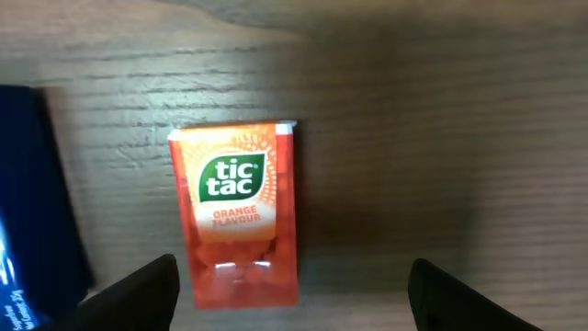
**what depth is the point at (87, 287) at
Report lengths in centimetres. A rough figure will do.**
12cm.

**Tell me if the orange candy box located at (239, 211) is beyond 4cm from the camera.**
Yep.

**What distance is the point at (248, 38) from the camera at, in centimetres? A rough figure will do.**
10cm.

**how far the orange candy box located at (239, 211) from the point at (248, 38)
Report lengths in centimetres. A rough figure will do.**
6cm.

**distance from the point at (539, 68) to the point at (53, 312), in centimetres? A rough figure will do.**
20cm.

